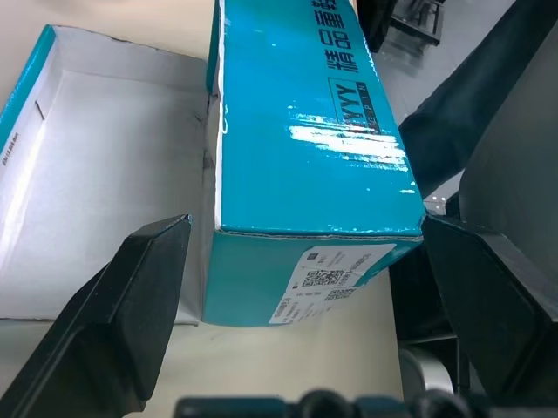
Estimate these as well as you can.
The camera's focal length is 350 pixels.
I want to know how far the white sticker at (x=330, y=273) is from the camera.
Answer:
Around 156 mm
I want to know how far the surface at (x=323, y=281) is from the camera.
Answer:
Around 164 mm
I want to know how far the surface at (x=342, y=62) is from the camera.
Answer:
Around 182 mm
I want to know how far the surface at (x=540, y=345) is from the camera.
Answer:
Around 59 mm
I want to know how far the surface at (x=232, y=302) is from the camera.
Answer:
Around 176 mm
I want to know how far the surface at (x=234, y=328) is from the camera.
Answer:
Around 214 mm
